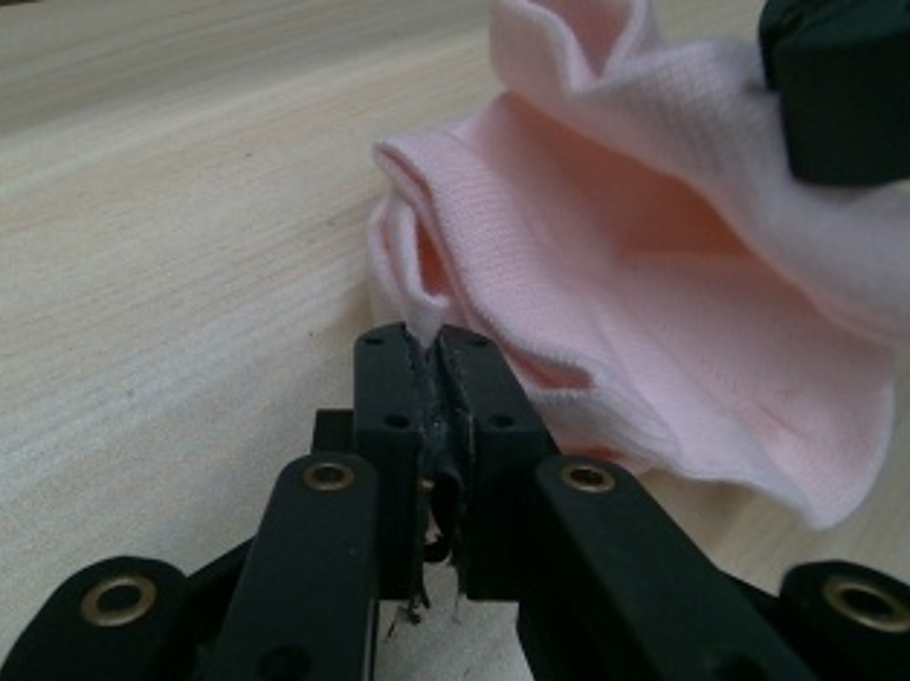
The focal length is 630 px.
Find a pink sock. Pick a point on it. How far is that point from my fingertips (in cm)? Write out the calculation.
Where the fingertips would meet: pixel (419, 389), depth ≈ 11.4 cm
Pink sock: pixel (621, 334), depth ≈ 10.2 cm
Forward = object depth - fingertip depth = 10.2 - 11.4 = -1.2 cm
Right of the fingertips ≈ 3.2 cm
Down from the fingertips ≈ -1.0 cm
Straight-line distance = √(forward² + right² + down²) = √((-1.2)² + 3.2² + (-1.0)²) = 3.6 cm
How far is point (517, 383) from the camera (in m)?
0.081
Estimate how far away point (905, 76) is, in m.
0.067
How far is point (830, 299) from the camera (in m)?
0.093
